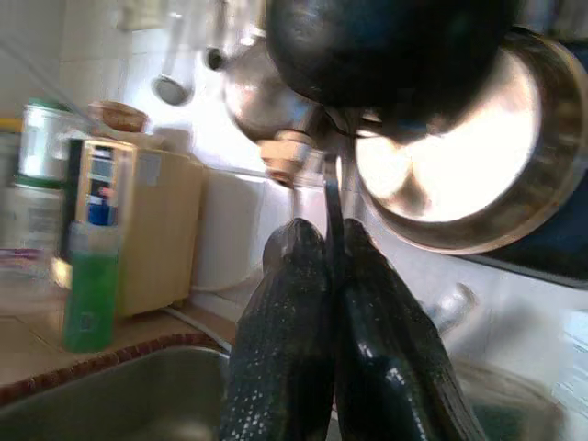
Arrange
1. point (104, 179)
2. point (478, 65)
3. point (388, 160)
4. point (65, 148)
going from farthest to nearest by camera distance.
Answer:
point (65, 148) > point (104, 179) > point (388, 160) > point (478, 65)

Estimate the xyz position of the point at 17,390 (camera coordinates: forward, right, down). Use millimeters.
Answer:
(406, -304, 195)

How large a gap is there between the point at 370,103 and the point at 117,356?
1.543 feet

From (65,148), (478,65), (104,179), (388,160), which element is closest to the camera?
(478,65)

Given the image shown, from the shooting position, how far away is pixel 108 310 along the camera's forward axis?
512 millimetres

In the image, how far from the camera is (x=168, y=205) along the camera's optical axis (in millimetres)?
622

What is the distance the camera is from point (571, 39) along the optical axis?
39.9 cm

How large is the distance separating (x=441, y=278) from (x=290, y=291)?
1.568ft

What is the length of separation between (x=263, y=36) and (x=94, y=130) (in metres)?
0.40

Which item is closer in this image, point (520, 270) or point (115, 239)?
point (520, 270)

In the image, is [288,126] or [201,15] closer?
[288,126]

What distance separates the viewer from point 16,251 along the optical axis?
0.71m

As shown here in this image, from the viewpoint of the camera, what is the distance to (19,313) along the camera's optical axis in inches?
22.64

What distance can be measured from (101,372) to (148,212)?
237 mm

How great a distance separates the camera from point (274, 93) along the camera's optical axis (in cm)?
50.5

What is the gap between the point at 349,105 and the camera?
42.8cm

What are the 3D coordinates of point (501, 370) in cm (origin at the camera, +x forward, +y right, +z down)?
(45.3, 25.6, 19.4)

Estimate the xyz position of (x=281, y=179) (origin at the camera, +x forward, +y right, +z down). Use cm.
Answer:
(40.3, -1.3, -3.7)

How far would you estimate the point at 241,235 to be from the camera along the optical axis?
2.213 ft

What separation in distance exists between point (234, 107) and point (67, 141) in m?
0.37

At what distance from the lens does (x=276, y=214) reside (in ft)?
2.10

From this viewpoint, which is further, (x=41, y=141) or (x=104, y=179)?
(x=41, y=141)

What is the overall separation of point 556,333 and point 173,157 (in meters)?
0.58
